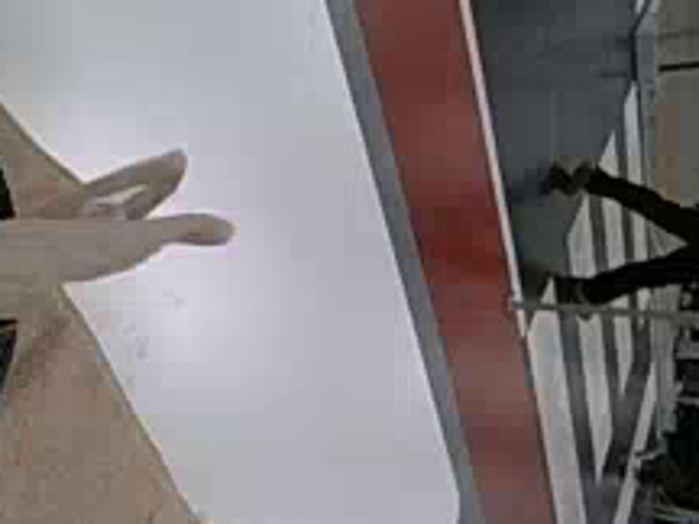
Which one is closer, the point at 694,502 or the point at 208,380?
the point at 208,380

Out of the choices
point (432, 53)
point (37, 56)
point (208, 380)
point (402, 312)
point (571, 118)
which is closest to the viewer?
point (37, 56)

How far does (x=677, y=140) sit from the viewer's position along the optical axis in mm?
7578

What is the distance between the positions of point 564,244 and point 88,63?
4.332 meters

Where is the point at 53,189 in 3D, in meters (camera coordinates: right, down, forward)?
(-0.147, -0.036, 0.332)

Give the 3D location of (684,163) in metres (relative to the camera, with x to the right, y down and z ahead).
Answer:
(3.497, -1.040, 7.989)

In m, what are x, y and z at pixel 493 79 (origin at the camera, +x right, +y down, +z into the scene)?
(0.644, -0.841, 3.369)

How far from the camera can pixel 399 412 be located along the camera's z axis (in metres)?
0.690

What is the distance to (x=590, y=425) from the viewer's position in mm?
4979

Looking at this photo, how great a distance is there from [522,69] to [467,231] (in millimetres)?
1043

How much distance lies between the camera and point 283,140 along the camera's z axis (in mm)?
503

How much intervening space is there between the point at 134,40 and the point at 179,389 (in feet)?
0.677

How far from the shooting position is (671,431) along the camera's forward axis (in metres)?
7.116

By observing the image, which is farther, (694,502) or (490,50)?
(694,502)

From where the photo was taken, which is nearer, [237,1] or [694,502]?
[237,1]

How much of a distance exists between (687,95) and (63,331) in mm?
8563

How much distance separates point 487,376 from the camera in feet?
11.228

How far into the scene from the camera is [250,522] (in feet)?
1.611

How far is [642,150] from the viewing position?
6.342 metres

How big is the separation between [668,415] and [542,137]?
4244 millimetres

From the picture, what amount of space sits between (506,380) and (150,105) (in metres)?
3.450

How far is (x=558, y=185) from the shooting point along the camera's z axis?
4.340 meters

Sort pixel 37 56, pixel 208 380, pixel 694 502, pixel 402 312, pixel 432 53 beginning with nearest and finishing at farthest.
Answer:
pixel 37 56 < pixel 208 380 < pixel 402 312 < pixel 432 53 < pixel 694 502
